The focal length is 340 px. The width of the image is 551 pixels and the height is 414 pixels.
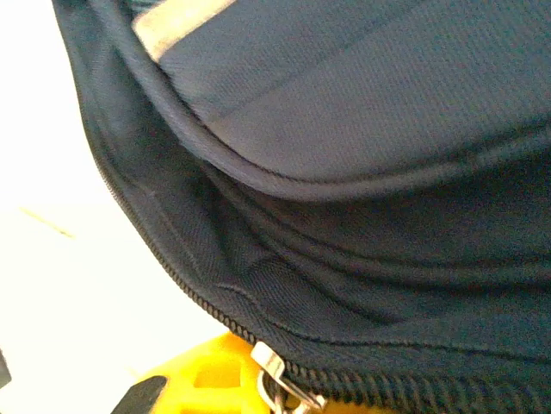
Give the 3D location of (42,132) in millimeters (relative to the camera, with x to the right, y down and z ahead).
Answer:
(-156, -49, 221)

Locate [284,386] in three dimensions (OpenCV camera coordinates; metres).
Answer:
(0.001, 0.033, 0.062)

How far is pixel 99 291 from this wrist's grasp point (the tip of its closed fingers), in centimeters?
19.5

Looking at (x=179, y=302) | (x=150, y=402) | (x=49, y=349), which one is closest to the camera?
(x=150, y=402)

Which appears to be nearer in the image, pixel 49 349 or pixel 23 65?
pixel 23 65

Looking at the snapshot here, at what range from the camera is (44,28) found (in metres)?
0.195

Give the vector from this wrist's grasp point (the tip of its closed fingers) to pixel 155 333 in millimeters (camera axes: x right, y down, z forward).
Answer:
(-82, 48, 128)

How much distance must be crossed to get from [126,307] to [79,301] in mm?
53

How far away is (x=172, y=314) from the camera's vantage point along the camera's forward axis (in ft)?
0.687

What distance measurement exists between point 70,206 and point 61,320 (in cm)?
10.8

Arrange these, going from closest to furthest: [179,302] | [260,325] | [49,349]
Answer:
[260,325]
[179,302]
[49,349]

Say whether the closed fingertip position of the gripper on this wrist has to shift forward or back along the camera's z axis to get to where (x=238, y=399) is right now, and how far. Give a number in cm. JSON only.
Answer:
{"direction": "back", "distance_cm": 3.5}

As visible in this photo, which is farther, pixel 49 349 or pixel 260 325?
pixel 49 349

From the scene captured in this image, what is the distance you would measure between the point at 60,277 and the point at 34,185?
7.2cm

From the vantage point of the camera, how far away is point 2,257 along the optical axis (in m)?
0.287

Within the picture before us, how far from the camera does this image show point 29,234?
10.20 inches

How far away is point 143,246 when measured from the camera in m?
0.205

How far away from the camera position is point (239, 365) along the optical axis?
2.80 inches

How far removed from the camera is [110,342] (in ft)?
0.815

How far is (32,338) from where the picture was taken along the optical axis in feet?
0.986

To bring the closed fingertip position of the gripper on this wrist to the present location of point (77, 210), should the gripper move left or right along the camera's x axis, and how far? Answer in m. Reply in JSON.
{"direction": "left", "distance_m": 0.135}

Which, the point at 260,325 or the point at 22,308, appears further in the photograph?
the point at 22,308

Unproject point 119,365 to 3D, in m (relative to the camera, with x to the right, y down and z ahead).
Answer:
(-0.119, 0.119, 0.250)

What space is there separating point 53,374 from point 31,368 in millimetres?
36

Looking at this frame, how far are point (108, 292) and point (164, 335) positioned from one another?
5.4cm

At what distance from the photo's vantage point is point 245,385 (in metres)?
0.066

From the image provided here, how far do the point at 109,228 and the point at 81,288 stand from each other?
6.8 centimetres
